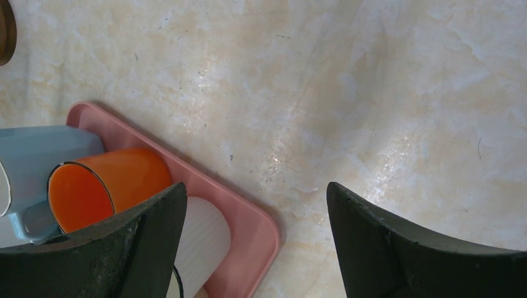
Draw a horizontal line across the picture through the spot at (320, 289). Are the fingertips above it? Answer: Yes
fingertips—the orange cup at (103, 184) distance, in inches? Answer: 6.3 in
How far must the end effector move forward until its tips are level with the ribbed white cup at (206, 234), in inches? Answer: 1.0 in
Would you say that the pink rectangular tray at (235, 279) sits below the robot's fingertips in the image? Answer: Yes
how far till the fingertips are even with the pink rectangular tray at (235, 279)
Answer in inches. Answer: 0.3 in
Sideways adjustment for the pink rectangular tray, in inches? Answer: 1.2 in to the left
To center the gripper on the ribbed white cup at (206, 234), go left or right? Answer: Left
